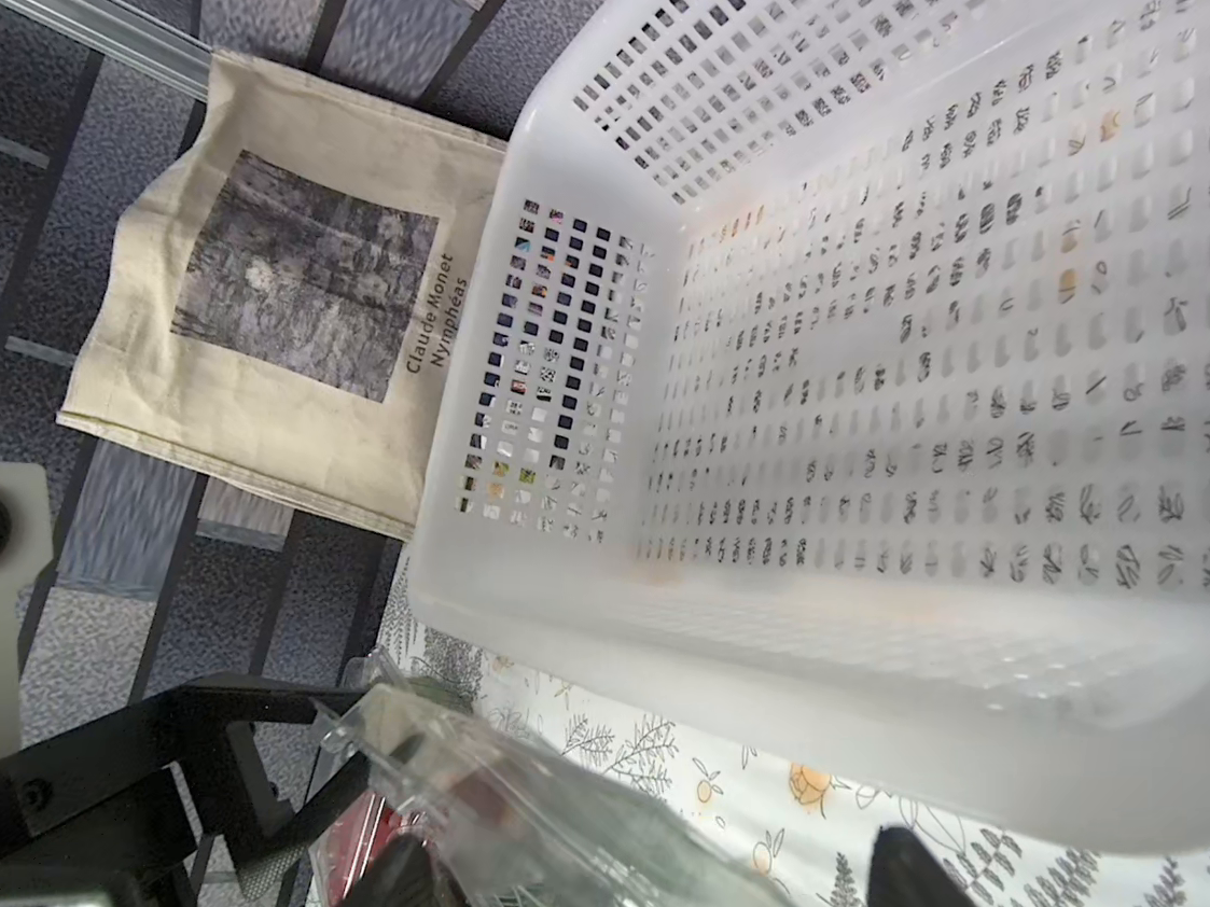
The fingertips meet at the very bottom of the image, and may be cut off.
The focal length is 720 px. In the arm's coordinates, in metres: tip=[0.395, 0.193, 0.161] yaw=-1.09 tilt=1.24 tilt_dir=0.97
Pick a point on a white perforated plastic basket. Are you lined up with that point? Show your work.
White perforated plastic basket: at (935, 457)
Where the gripper would land, going straight down: (1151, 892)
Error right in the image ≈ -0.026 m
Error up in the image ≈ 0.121 m
Image right, in the arm's axes = (cos(yaw), sin(yaw)) = (cos(-1.09), sin(-1.09)) = (0.462, -0.887)
Image up, in the arm's axes = (-sin(yaw), cos(yaw)) = (0.887, 0.462)
Move = error right · image right + error up · image up = -0.026 · (0.462, -0.887) + 0.121 · (0.887, 0.462) = (0.095, 0.079) m
New position = tip + move = (0.395, 0.193) + (0.095, 0.079) = (0.490, 0.272) m
Distance to move = √(0.095² + 0.079²) = 0.124 m
Lined up (within 0.02 m)? 0.124 ≥ 0.02, so no
